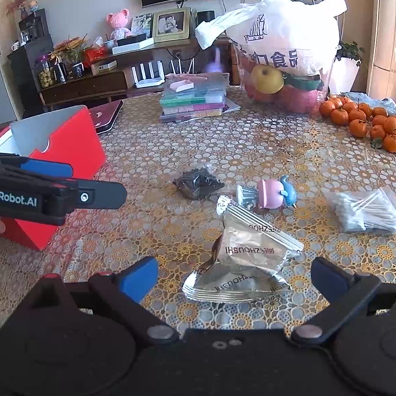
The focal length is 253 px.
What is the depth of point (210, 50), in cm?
152.5
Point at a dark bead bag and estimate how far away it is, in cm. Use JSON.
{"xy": [198, 183], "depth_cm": 30.7}
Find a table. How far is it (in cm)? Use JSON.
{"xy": [325, 146], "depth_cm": 39.9}
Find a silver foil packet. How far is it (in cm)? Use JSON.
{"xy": [244, 260], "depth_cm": 20.6}
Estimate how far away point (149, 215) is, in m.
0.302
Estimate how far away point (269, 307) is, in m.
0.211
